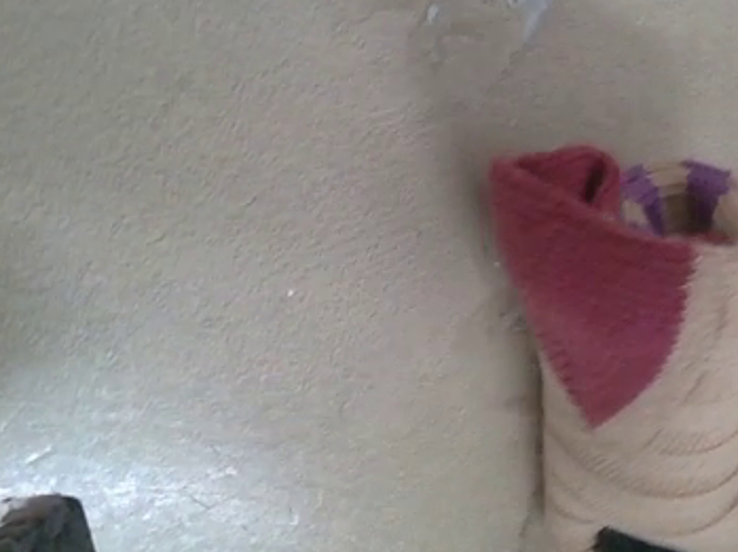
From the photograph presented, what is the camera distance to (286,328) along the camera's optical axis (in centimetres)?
14.5

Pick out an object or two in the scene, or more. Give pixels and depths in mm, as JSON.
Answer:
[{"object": "beige sock", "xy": [675, 381], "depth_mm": 139}]

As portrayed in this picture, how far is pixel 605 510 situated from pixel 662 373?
41mm

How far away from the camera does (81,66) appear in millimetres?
118

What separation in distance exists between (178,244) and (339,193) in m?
0.028

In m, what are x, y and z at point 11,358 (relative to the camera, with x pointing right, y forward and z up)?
(-0.051, 0.125, -0.012)

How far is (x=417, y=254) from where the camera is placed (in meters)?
0.153

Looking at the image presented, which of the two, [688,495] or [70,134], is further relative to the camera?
[688,495]

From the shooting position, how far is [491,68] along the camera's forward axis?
149 mm

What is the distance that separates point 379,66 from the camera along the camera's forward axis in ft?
0.454

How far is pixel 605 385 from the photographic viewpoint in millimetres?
145

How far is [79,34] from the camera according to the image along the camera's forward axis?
117 millimetres

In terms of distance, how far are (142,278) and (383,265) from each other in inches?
1.65

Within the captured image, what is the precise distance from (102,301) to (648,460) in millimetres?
100

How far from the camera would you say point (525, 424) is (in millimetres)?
179

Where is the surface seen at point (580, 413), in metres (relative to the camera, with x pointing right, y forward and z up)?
(0.040, 0.155, -0.026)

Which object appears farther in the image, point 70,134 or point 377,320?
point 377,320
